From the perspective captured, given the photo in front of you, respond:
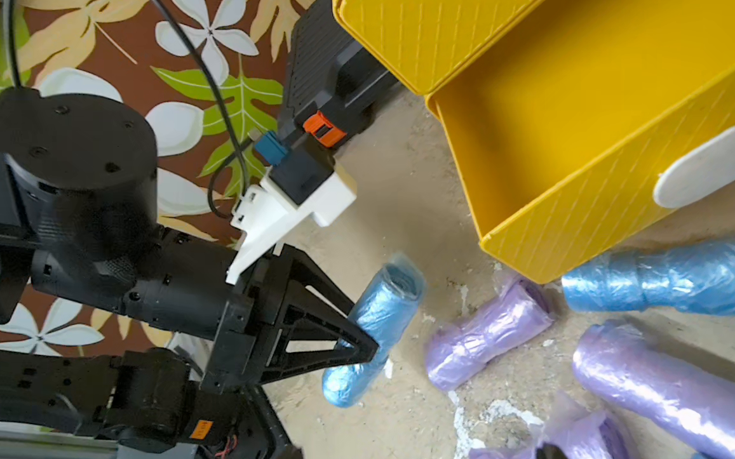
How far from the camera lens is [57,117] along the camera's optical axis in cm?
21.8

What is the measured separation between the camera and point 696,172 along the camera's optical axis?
0.162 m

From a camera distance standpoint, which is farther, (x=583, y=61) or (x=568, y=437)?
(x=583, y=61)

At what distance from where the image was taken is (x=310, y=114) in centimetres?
58.1

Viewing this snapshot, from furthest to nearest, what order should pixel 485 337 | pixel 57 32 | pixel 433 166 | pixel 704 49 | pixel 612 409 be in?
pixel 57 32 > pixel 433 166 > pixel 485 337 > pixel 612 409 > pixel 704 49

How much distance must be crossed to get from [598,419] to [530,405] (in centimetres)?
6.5

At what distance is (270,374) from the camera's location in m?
0.291

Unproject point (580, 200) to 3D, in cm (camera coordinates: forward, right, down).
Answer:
(18.1, 9.6, -1.2)

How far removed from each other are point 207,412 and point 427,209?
33.3 cm

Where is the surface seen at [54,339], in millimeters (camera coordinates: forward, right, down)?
(713, -471, 157)

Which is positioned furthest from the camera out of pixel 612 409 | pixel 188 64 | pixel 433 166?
pixel 188 64

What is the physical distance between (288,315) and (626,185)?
0.202m

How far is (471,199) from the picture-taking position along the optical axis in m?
0.220

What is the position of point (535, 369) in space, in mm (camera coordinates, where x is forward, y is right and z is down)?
(298, 123, 95)

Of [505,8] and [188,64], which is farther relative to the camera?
[188,64]

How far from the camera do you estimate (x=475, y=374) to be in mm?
333

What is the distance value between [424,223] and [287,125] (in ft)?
0.869

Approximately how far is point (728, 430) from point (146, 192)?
30.5 centimetres

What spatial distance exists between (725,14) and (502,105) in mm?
136

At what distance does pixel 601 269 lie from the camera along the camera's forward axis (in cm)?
25.3

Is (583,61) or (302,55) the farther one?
(302,55)

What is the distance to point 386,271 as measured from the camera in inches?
11.71

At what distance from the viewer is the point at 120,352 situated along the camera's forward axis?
2.519 feet
